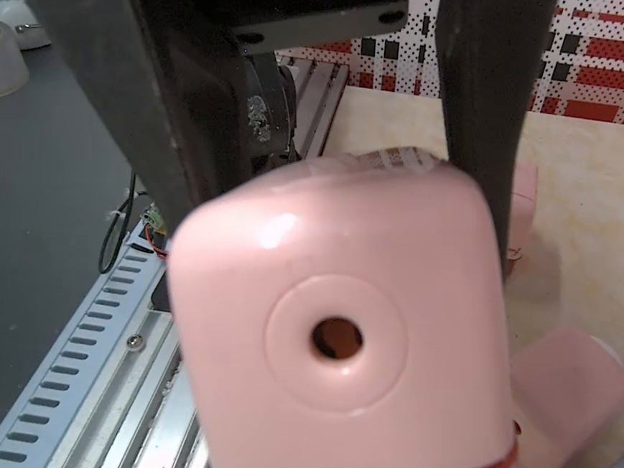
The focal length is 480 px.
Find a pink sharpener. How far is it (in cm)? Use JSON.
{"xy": [336, 273], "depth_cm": 7.6}
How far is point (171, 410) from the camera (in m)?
0.314
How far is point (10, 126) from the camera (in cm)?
50.9
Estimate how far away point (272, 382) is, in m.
0.080
